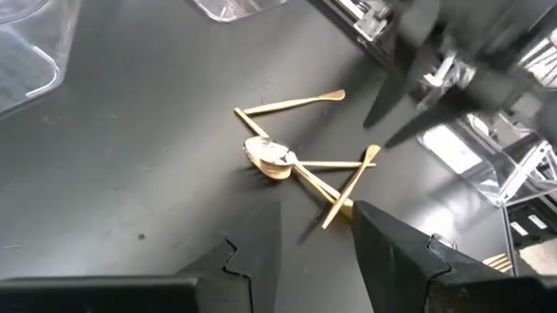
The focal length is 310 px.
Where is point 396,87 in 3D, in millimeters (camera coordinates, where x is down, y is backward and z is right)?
(-51, -222, 86)

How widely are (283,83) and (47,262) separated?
0.32m

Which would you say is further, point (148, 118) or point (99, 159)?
point (148, 118)

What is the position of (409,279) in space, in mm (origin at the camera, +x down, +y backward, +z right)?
(27, -65, 28)

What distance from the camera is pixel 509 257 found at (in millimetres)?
471

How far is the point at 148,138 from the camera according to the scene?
0.891ft

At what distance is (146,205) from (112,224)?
27mm

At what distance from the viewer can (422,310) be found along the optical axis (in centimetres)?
6.0

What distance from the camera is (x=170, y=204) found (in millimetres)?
247

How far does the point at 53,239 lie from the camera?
0.646ft

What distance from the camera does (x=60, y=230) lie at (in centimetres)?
20.2

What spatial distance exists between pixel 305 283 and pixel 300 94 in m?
0.26

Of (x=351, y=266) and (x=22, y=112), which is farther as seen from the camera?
(x=351, y=266)

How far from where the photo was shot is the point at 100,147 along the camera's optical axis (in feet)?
0.81

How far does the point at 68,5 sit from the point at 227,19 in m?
0.26

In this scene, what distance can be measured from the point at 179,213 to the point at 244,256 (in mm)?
197

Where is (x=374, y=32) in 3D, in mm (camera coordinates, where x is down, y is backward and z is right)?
(-279, -683, 216)

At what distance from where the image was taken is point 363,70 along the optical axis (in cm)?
58.0

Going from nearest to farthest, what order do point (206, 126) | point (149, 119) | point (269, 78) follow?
point (149, 119)
point (206, 126)
point (269, 78)

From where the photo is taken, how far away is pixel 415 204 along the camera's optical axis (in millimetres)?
421

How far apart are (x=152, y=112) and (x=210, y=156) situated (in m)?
0.07

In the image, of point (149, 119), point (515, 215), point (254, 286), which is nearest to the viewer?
point (254, 286)

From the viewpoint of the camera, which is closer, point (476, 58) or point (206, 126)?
point (476, 58)
